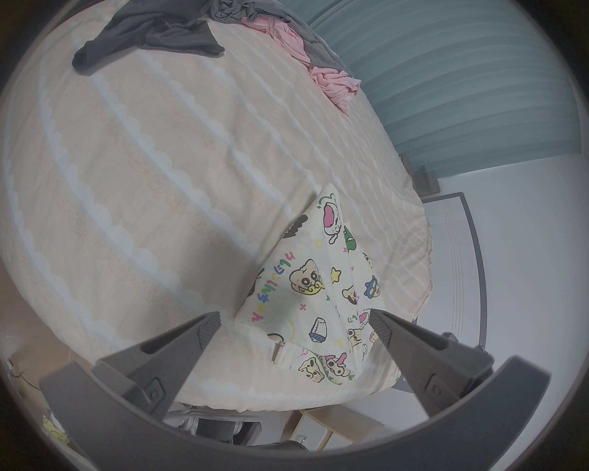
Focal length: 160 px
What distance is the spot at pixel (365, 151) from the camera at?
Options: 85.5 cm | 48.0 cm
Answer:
48.0 cm
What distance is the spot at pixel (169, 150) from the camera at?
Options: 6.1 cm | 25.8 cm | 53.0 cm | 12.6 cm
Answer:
12.6 cm
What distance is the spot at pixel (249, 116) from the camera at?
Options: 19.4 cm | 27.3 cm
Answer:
19.4 cm
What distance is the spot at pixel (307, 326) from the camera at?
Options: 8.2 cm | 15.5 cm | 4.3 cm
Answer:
15.5 cm
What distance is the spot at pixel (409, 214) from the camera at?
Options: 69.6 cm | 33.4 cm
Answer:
69.6 cm
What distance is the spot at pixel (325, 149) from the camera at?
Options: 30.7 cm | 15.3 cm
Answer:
30.7 cm
